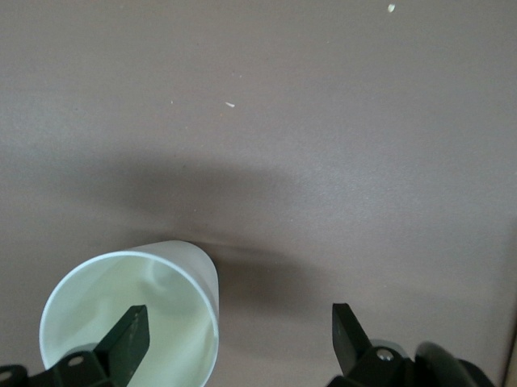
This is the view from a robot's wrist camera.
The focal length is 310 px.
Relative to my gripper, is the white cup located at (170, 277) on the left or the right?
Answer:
left
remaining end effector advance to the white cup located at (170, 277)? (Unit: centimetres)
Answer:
5.0 centimeters
